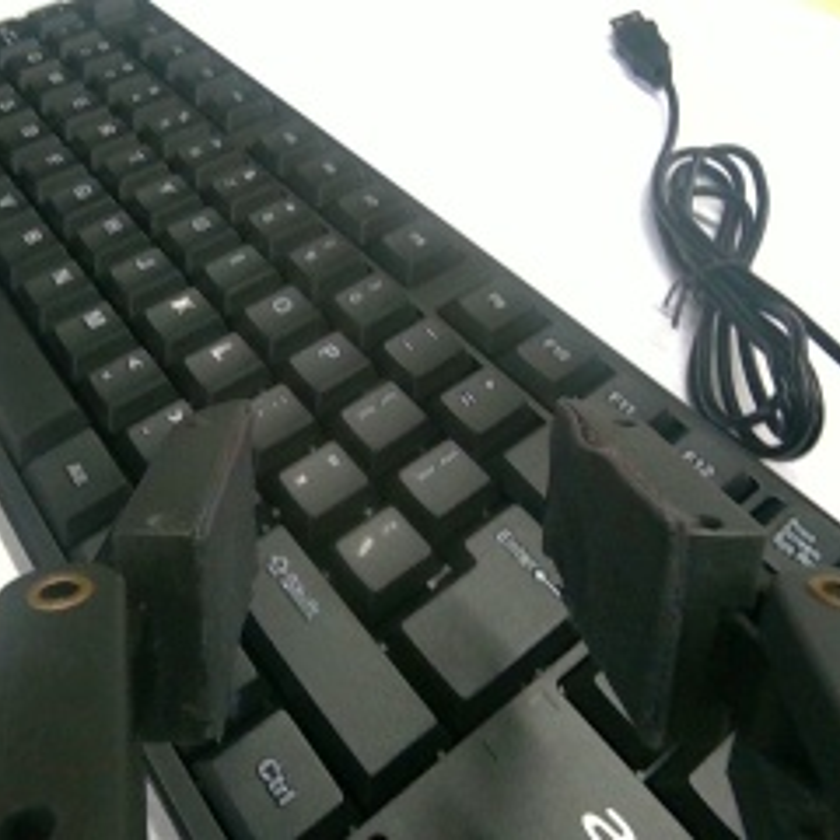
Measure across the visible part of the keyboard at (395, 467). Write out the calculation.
Real size ≈ 12.9 cm
Endpoints: (152, 783), (532, 290)
Size in the image = sqrt((532 - 152)^2 + (783 - 290)^2) = 622 px
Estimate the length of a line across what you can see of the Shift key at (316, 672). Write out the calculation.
Real size ≈ 1.7 cm
Endpoints: (287, 696), (367, 634)
Size in the image = sqrt((367 - 287)^2 + (696 - 634)^2) = 101 px
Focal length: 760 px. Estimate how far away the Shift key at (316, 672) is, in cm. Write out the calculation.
Distance = focal length * real size / size in the image = 760 * 1.7 / 101 = 12.8 cm
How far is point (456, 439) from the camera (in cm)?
15.8
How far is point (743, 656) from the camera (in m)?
0.07
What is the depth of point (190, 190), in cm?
20.6
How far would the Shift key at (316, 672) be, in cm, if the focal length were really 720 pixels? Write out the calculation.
Distance = focal length * real size / size in the image = 720 * 1.7 / 101 = 12.1 cm
